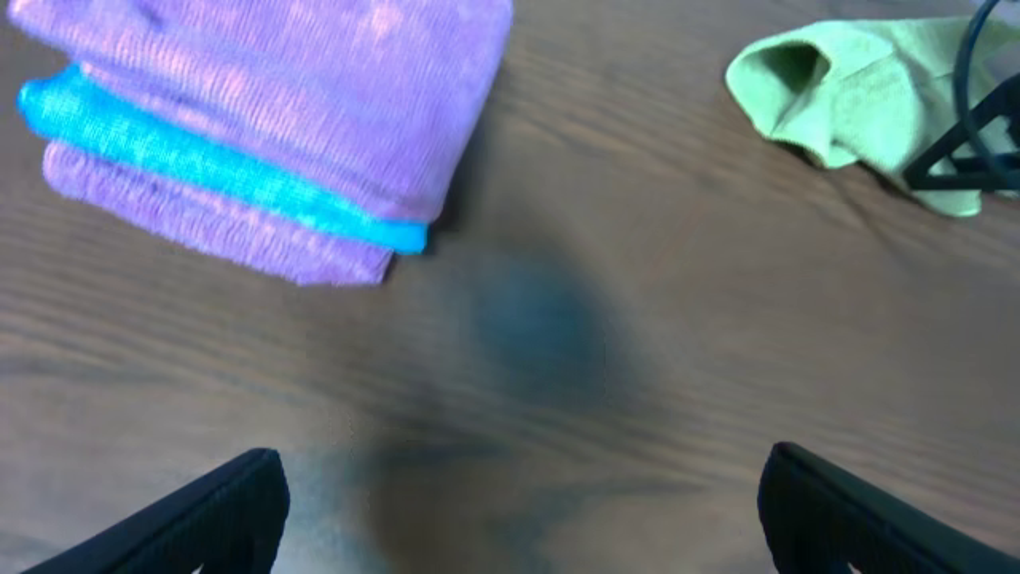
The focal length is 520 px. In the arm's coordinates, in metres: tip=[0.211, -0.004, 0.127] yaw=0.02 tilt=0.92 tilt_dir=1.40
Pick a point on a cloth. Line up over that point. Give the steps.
Cloth: at (72, 112)
Spot straight below the gripper: (428, 503)
Offset right in the picture ≈ -0.148 m
Offset up in the picture ≈ 0.128 m
Picture right, in the arm's axes = (cos(yaw), sin(yaw)) = (cos(0.02), sin(0.02)) = (1.000, 0.020)
Picture up, in the arm's axes = (-sin(yaw), cos(yaw)) = (-0.020, 1.000)
Move = offset right · picture right + offset up · picture up = -0.148 · (1.000, 0.020) + 0.128 · (-0.020, 1.000) = (-0.151, 0.125) m
Target = tip + move = (0.211, -0.004) + (-0.151, 0.125) = (0.060, 0.121) m
Distance to move = √((-0.151)² + 0.125²) = 0.196 m
Lined up before the move (within 0.02 m)? 0.196 ≥ 0.02, so no
